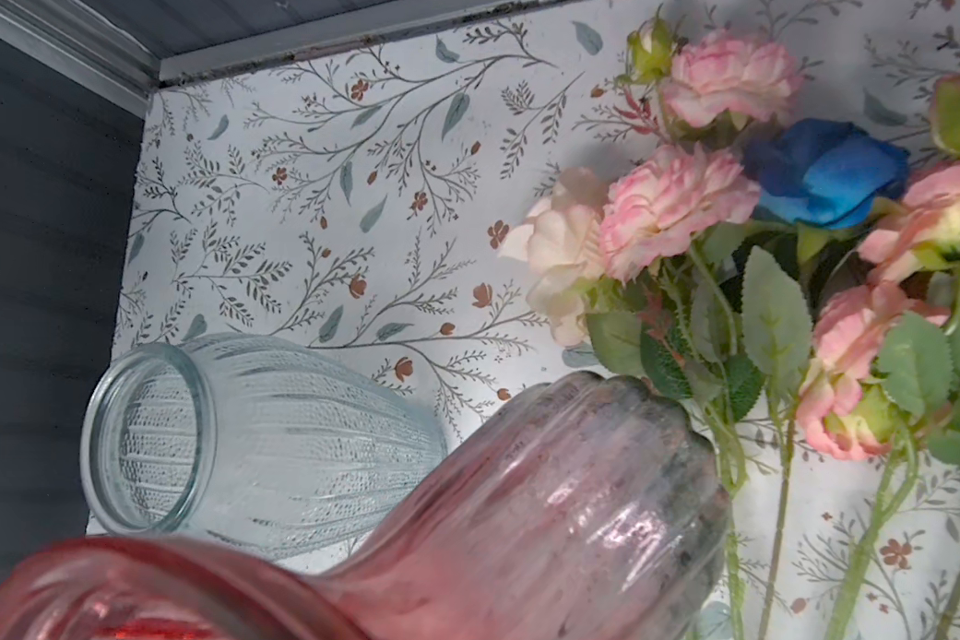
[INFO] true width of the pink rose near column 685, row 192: 4.3 cm
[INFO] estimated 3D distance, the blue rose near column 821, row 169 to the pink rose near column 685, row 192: 5.8 cm
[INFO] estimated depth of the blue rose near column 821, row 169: 27.7 cm
